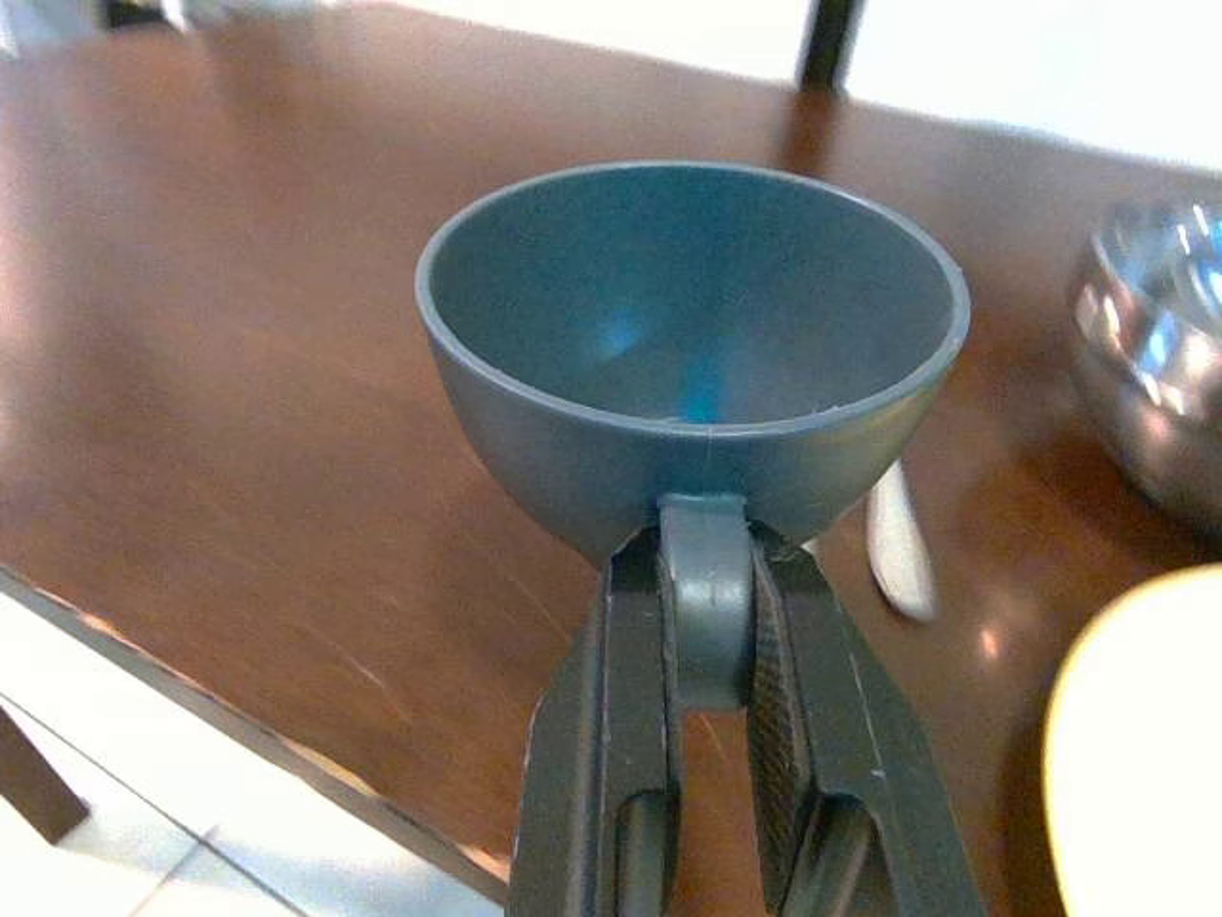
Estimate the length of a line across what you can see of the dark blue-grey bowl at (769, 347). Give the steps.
Real size ≈ 7.9 cm
Edges: (441, 376), (966, 330)
Size in pixels = √((966 - 441)² + (376 - 330)²) = 527 px
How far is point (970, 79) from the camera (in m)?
0.62
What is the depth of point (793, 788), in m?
0.07
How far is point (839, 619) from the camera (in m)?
0.08
